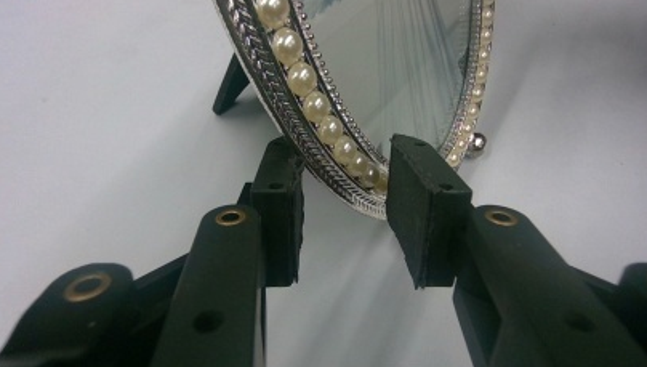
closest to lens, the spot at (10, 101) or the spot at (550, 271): spot at (550, 271)
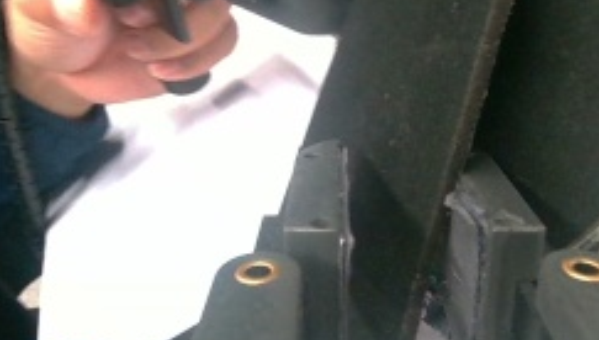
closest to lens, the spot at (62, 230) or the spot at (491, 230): spot at (491, 230)
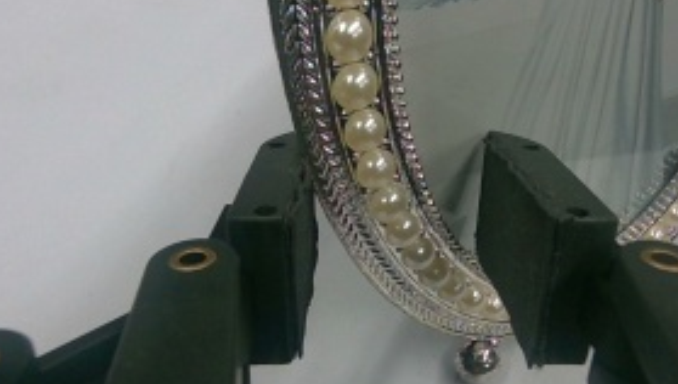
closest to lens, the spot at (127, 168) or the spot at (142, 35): spot at (127, 168)
